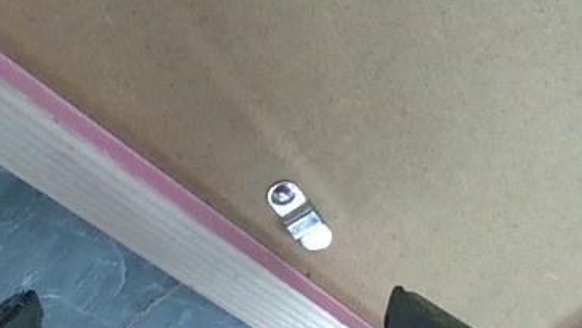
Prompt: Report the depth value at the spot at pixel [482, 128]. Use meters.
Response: 0.166 meters, roughly.

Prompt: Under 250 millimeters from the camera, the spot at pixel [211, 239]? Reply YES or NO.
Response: YES.

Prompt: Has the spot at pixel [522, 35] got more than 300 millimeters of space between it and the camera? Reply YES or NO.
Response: NO.

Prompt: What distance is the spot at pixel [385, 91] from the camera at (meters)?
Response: The camera is 0.155 meters from the spot at pixel [385, 91].

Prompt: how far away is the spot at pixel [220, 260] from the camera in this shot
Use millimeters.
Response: I'd say 164 millimeters.

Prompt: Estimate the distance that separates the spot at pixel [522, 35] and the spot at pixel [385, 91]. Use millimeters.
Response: Close to 31 millimeters.

